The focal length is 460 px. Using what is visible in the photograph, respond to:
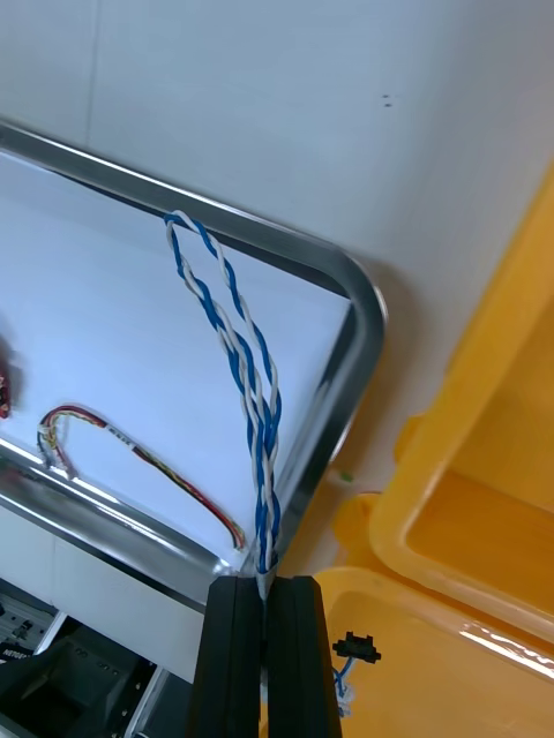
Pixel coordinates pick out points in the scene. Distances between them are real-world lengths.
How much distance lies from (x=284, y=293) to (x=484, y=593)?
0.156 meters

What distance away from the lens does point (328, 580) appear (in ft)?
0.683

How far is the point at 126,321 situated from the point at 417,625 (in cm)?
26.5

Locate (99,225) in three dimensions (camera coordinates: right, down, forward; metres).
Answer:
(-0.091, -0.078, 0.247)

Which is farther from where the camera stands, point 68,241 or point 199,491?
point 199,491

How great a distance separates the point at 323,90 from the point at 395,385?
141mm

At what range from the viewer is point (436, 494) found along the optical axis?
0.223 metres

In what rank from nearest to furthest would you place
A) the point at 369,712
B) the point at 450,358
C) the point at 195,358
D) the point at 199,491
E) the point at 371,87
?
1. the point at 371,87
2. the point at 450,358
3. the point at 195,358
4. the point at 199,491
5. the point at 369,712

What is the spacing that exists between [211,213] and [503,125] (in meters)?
0.123

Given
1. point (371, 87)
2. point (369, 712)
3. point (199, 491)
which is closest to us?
point (371, 87)

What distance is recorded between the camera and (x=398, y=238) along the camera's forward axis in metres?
0.207

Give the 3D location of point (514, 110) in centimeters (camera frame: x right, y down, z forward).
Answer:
(9.6, -10.1, 17.6)

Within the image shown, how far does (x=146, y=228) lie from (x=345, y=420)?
0.142 meters

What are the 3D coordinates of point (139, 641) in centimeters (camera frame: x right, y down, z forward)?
(-11.5, 24.6, 40.6)

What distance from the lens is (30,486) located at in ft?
1.097

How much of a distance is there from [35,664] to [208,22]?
0.729 meters

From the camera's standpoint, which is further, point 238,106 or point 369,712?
point 369,712

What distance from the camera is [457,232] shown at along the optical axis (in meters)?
0.198

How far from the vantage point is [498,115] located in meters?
0.178

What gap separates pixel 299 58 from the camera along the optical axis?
0.626ft

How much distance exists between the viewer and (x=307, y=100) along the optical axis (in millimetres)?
196

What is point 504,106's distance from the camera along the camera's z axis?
0.176m

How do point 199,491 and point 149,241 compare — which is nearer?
point 149,241
